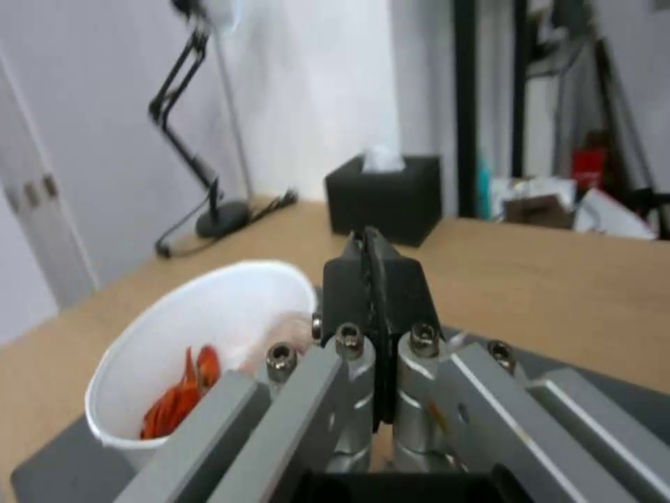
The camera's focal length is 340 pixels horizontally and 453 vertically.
### In this image, which is closer: the spot at (650, 105) or the spot at (222, 330)? Use a full sentence.
Of the spot at (222, 330) and the spot at (650, 105), the one nearer the lens is the spot at (222, 330).

### In this image, which is closer: the spot at (239, 79) or the spot at (594, 167)? Use a full sentence.
Of the spot at (594, 167) and the spot at (239, 79), the one nearer the lens is the spot at (239, 79).

### In this image, which is closer: the spot at (651, 31) or the spot at (230, 189)? Use a full sentence.
Of the spot at (230, 189) and the spot at (651, 31), the one nearer the lens is the spot at (230, 189).

### Estimate the camera's range to the spot at (589, 289). A rough figure will do. Use a full sentence.
In camera coordinates, the spot at (589, 289) has a depth of 443 mm.

### In the actual world, the spot at (239, 79) is how far from the spot at (650, 105)? A rough figure will do. Use a full sentence.
In the real scene, the spot at (239, 79) and the spot at (650, 105) are separated by 2543 mm, point to point.

### Let me check the distance from the spot at (222, 330) to the spot at (594, 167). A rough figure will do. Use a full sentence.
From the spot at (222, 330) to the spot at (594, 167) it is 2571 mm.

### What is the Euclidean distance between the spot at (651, 31) and the spot at (589, 289)? A rough figure will do. Use a full sentence.
The straight-line distance between the spot at (651, 31) and the spot at (589, 289) is 2402 mm.

